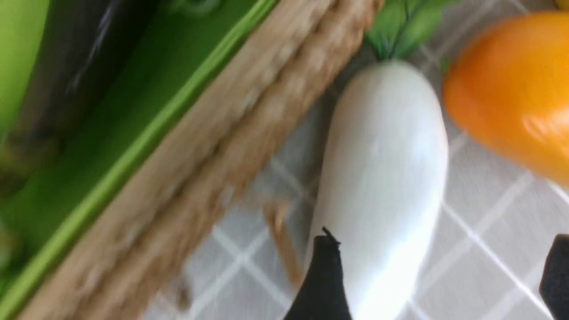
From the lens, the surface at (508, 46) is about 18.0 cm away.
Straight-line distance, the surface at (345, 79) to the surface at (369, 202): 7.3 cm.
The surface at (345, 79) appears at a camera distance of 21.4 cm.
